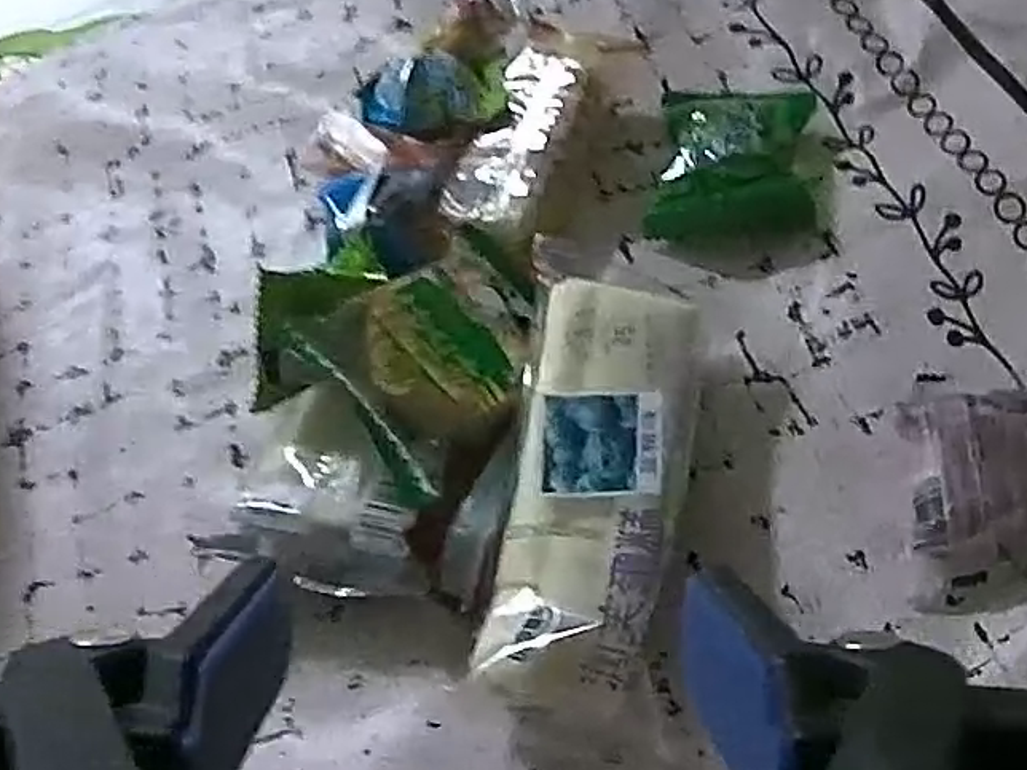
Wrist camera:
> If a laser pointer held at the small pink packet @ [991, 471] put its dot on the blue label @ [592, 479], in which direction across the image was it shining, right or left?
A) right
B) left
B
> If the image is turned a quarter turn clockwise, does the green packet @ [735, 168] end up higher or lower than the small pink packet @ [991, 471]?
A) higher
B) lower
A
> In pixel coordinates with the origin at the top-left and y increasing downward, which has the smaller y value: the green packet @ [735, 168] or the blue label @ [592, 479]?
A) the green packet
B) the blue label
A
